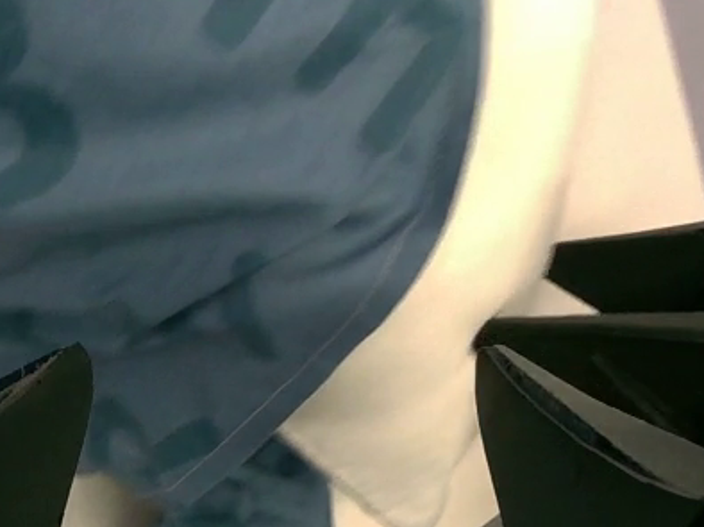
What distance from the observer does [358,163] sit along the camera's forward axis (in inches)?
6.40

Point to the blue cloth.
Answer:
(99, 109)

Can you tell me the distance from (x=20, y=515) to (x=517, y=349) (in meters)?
0.153

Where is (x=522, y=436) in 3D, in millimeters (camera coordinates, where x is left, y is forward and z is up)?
(-29, 122, -30)

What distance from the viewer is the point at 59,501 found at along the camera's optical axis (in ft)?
0.415

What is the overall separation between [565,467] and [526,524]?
0.077ft

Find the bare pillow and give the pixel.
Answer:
[536, 181]

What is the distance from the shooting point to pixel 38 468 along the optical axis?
0.117 metres

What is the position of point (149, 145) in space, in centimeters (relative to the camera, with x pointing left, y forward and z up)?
(4.1, 14.3, 2.4)

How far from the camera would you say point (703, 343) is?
7.41 inches

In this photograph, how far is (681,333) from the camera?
0.192 meters

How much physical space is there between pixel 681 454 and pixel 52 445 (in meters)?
0.101

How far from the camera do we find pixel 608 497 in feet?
0.286

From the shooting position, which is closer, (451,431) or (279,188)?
(279,188)

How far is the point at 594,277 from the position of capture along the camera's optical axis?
0.297 metres

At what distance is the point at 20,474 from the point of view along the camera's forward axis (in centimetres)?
10.9

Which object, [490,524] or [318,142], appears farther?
[490,524]

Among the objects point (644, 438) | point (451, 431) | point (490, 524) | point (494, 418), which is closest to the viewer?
point (644, 438)

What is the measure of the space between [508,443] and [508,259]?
104mm
